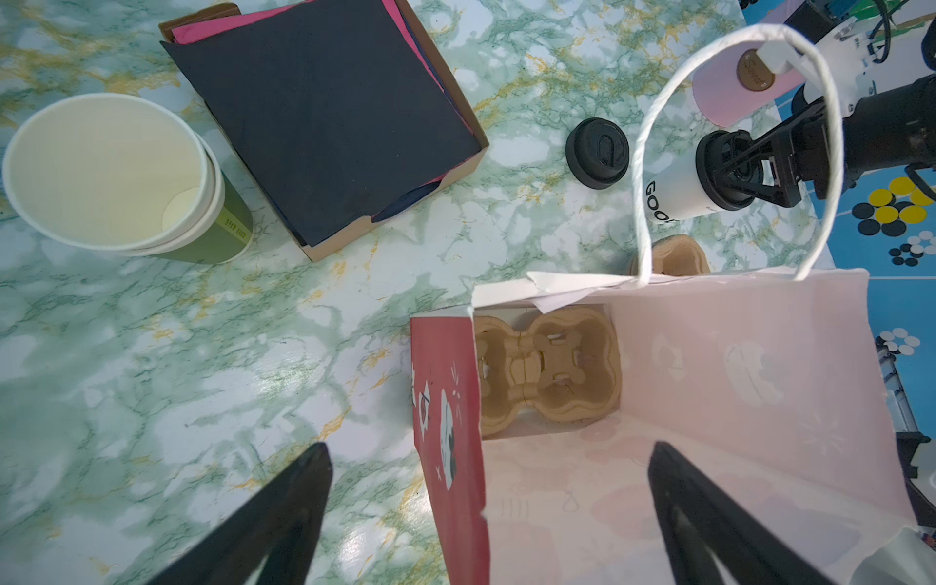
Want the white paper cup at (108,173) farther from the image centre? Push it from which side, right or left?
right
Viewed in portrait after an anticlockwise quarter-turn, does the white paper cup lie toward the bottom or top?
bottom
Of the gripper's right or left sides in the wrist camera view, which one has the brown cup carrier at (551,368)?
right
